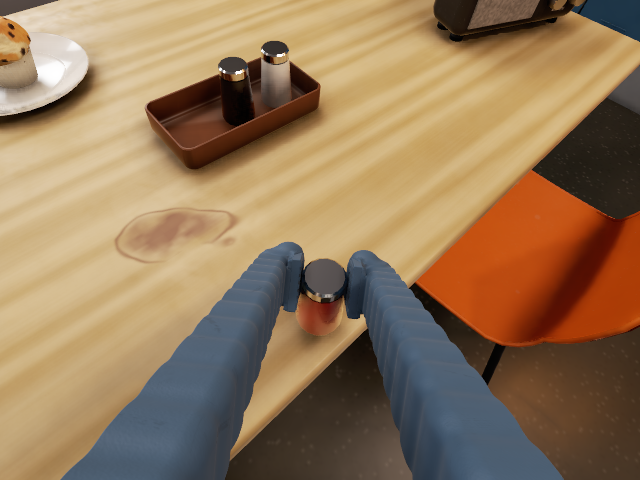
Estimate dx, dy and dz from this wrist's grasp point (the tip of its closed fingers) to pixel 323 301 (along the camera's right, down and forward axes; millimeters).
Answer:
(-1, 16, -13)

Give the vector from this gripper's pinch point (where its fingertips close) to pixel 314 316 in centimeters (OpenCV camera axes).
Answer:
(-0.8, 3.1, 0.9)

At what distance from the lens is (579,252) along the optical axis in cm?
76.7

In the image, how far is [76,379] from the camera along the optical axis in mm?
319

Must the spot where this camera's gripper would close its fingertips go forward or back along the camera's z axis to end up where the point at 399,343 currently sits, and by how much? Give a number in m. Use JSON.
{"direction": "back", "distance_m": 0.148}

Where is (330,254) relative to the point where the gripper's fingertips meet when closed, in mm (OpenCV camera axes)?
(7, -15, 100)

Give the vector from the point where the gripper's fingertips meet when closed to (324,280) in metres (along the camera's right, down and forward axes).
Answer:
(0.000, 0.000, -0.013)

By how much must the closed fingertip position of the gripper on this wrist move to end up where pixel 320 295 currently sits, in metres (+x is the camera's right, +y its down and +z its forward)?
(-0.003, 0.011, -0.019)

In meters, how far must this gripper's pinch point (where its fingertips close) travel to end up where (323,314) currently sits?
0.029

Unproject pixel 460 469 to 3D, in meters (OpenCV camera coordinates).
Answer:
(0.030, 0.049, 0.083)

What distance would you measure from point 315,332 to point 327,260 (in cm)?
7.2

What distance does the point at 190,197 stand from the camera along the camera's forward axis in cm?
43.0

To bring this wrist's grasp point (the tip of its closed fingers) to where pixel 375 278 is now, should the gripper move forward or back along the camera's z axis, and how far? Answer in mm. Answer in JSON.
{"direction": "back", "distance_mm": 50}

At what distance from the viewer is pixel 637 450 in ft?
3.308

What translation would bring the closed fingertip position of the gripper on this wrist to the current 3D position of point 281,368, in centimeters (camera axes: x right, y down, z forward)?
(-3.6, 8.1, 3.3)

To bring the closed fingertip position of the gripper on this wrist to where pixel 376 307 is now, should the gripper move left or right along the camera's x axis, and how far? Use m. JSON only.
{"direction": "right", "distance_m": 0.028}

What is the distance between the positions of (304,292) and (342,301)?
0.108ft

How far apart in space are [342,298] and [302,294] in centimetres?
3.1

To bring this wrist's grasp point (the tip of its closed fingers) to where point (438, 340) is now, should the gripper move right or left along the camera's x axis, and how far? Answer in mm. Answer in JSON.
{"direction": "right", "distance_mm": 43}

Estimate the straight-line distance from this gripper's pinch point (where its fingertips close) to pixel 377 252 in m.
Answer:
0.121
